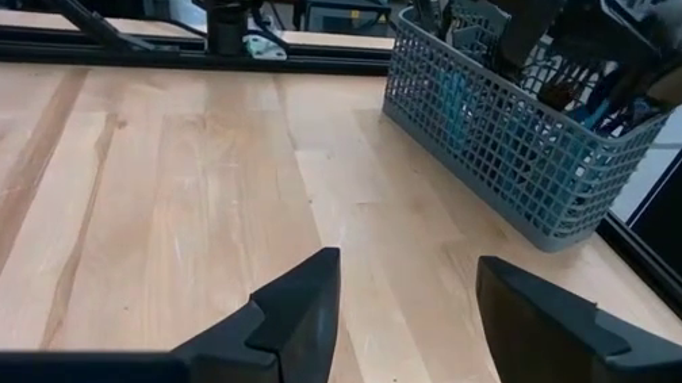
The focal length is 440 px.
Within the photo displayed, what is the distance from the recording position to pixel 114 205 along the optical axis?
1.292 ft

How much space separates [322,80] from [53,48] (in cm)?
35.1

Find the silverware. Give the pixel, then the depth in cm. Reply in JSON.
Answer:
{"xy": [619, 83], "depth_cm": 33.5}

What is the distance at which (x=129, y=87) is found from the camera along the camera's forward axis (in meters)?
0.562

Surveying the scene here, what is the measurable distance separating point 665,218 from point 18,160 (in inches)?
67.50

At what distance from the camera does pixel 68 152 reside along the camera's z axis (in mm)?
443

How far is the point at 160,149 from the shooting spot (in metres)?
0.467

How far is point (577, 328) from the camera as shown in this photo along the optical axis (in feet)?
0.209

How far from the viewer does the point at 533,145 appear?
1.309ft

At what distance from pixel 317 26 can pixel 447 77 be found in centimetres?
196.0

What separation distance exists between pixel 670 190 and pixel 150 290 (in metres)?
1.633

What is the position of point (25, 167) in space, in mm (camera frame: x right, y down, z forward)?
(-288, -22, 418)

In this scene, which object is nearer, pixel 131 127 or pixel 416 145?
pixel 131 127

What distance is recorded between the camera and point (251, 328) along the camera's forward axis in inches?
2.58

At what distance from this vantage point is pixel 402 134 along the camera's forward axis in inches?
22.10

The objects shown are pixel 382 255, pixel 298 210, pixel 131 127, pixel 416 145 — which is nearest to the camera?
pixel 382 255

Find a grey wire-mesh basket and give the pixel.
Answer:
(517,144)

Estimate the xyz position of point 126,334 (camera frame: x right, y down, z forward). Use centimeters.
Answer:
(-14.1, 9.5, 29.9)

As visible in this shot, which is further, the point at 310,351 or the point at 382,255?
the point at 382,255
